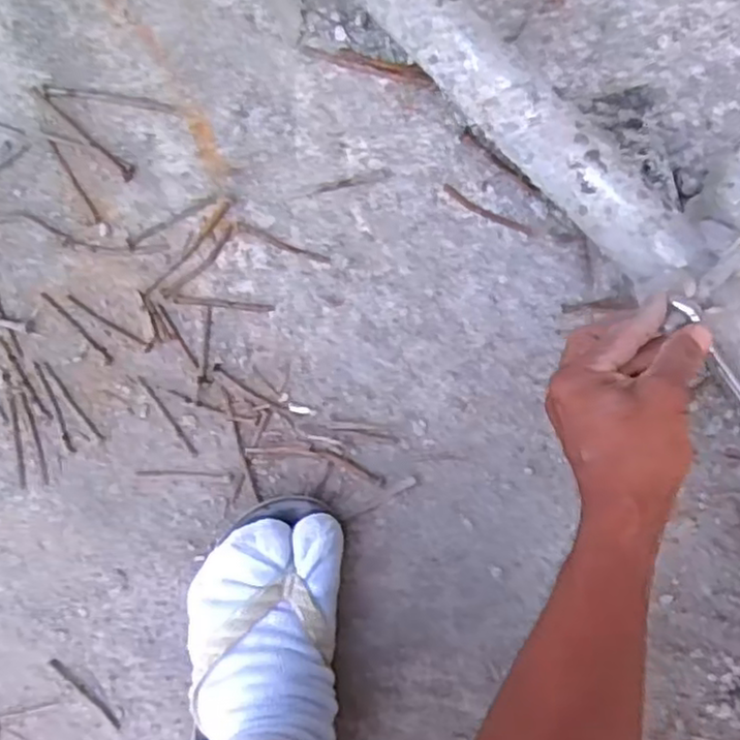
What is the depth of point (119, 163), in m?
0.536
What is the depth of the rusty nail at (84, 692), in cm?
55.7
